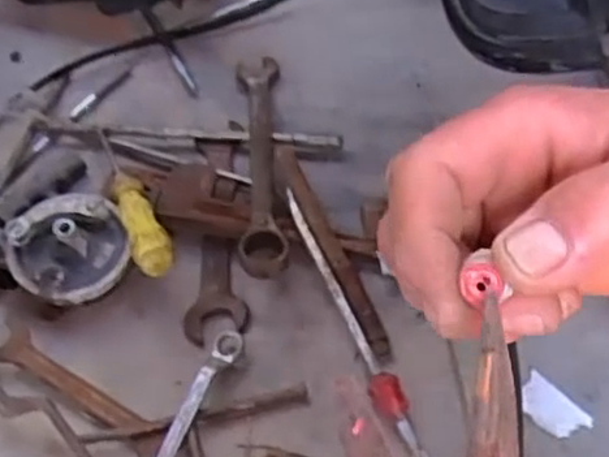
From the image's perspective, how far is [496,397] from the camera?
0.199m

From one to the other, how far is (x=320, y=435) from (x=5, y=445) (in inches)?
9.57

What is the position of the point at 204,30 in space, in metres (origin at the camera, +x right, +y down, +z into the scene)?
(-0.105, -0.209, 0.913)

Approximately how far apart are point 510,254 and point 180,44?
0.740m

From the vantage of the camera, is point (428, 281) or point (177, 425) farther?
point (177, 425)

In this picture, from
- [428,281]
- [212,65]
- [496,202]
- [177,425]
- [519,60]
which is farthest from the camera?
[212,65]

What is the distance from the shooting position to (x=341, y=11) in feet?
3.086

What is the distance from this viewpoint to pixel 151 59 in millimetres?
903

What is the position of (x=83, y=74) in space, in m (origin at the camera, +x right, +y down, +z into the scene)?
(-0.230, -0.160, 0.900)

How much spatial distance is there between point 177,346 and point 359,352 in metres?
0.148

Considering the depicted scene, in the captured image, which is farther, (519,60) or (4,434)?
(4,434)

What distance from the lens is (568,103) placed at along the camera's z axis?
245 millimetres

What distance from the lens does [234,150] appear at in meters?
0.813

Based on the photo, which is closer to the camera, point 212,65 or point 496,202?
point 496,202

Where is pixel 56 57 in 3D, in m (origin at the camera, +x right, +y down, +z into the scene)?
(-0.261, -0.179, 0.909)

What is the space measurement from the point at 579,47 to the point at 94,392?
17.00 inches

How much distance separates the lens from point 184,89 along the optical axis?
873 mm

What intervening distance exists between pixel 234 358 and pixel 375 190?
209 mm

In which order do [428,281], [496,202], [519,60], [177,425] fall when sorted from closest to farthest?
[428,281]
[496,202]
[519,60]
[177,425]

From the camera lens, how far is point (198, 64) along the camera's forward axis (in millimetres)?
880

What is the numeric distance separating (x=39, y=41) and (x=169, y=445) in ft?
1.678

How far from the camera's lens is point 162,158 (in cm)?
81.1

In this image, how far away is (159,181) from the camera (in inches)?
30.06
